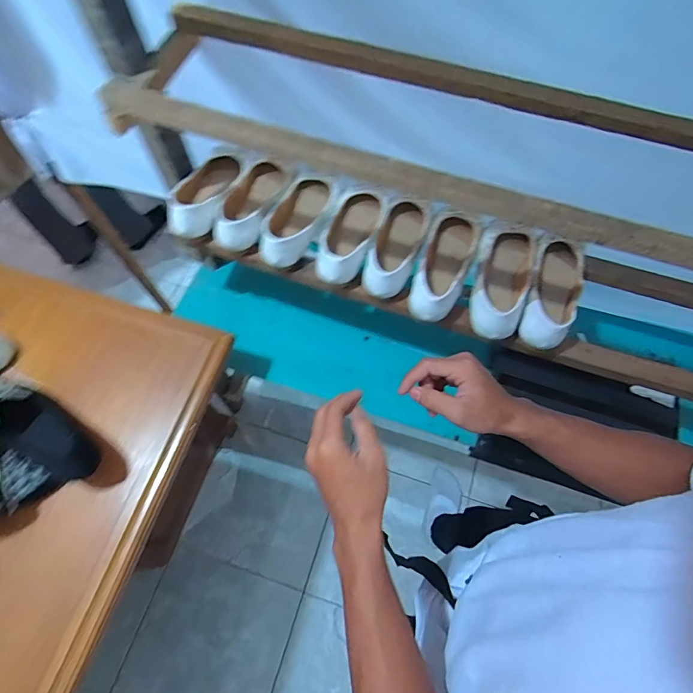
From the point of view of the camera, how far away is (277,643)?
46.86 inches

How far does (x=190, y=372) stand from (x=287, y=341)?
0.224 m

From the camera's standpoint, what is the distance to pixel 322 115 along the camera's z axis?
2.238ft

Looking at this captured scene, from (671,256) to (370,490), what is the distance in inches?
15.78

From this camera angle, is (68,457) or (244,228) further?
(244,228)

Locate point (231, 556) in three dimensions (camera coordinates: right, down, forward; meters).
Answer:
(-0.337, 0.613, 1.246)

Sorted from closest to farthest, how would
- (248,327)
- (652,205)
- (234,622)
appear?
(652,205) < (248,327) < (234,622)

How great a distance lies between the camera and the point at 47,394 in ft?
2.176

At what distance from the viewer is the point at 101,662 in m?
1.116

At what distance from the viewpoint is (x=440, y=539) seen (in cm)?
116.8

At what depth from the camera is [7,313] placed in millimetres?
708

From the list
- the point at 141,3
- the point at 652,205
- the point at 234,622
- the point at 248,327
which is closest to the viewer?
the point at 141,3

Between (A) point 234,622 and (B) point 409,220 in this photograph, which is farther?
(A) point 234,622

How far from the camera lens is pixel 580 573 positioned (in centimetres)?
30.0

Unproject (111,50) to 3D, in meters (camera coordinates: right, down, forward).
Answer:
(-0.285, -0.359, 0.518)

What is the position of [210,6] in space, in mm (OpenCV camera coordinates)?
(-186, -467, 586)

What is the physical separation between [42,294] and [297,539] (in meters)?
0.963

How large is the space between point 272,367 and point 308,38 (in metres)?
0.541

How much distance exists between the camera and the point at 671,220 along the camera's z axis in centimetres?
64.0

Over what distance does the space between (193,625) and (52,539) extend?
771 mm

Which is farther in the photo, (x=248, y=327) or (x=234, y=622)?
(x=234, y=622)

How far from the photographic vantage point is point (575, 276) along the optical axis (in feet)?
2.260

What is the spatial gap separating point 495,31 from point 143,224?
4.805ft
